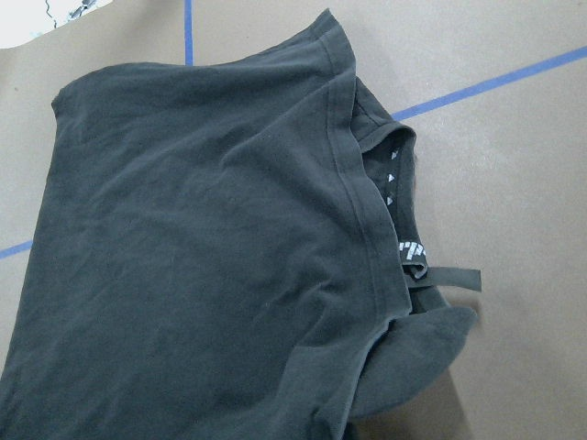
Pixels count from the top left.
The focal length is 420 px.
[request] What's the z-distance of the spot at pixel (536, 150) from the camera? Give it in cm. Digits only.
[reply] 30
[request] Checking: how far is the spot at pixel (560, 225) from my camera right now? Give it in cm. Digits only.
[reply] 27
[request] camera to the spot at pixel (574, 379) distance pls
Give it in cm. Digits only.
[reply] 23
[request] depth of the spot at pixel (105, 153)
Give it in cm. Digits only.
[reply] 44
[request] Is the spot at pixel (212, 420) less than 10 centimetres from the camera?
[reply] no
